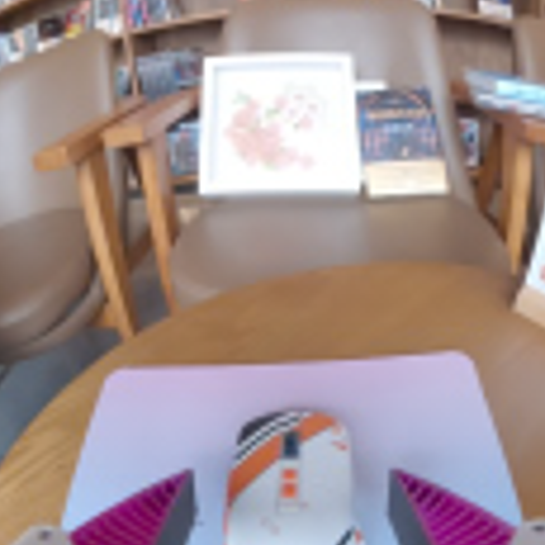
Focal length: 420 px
deeper of pixel (139, 21) and pixel (324, 177):
Pixel (139, 21).
est. distance pixel (386, 414) to pixel (220, 206):
0.568m.
distance camera to pixel (59, 35):
1.515m.
deeper of pixel (386, 414) and pixel (234, 362):
Pixel (234, 362).
lens-to-pixel (428, 476) distance:
0.198m.
